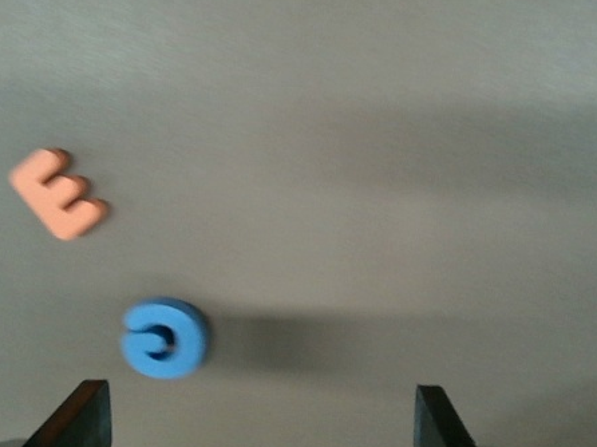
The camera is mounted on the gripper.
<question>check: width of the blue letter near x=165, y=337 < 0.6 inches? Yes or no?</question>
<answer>no</answer>
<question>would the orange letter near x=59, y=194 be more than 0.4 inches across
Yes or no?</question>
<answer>yes</answer>
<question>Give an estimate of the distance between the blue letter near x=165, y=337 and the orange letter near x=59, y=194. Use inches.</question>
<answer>around 2.7 inches</answer>
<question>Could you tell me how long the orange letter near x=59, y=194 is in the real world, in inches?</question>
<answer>around 1.3 inches</answer>
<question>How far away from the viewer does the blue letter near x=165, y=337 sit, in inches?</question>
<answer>around 8.1 inches</answer>
